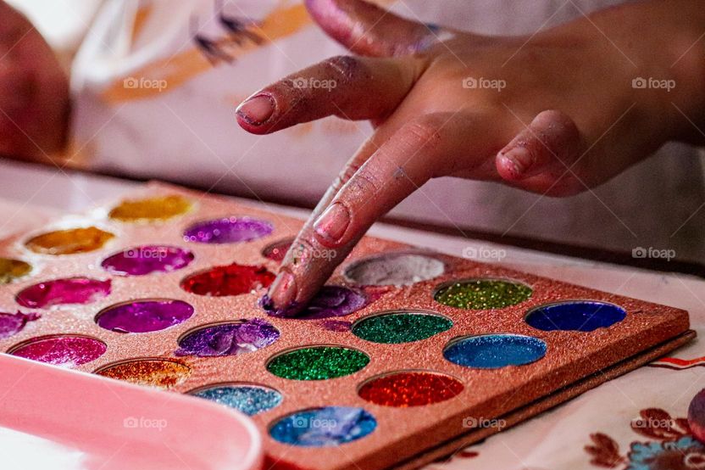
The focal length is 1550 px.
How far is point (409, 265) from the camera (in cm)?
42.7
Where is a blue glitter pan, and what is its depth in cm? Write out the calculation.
Pixel: (495, 350)
Edges: (442, 353), (546, 349)
Size in the image = √((546 − 442)² + (353 − 349)²) = 104 px
Real size ≈ 2.5 cm
Depth = focal length × real size ÷ size in the image = 1550 × 2.5 ÷ 104 = 37.3 cm
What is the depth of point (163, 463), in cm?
32.5
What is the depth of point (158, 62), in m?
0.550
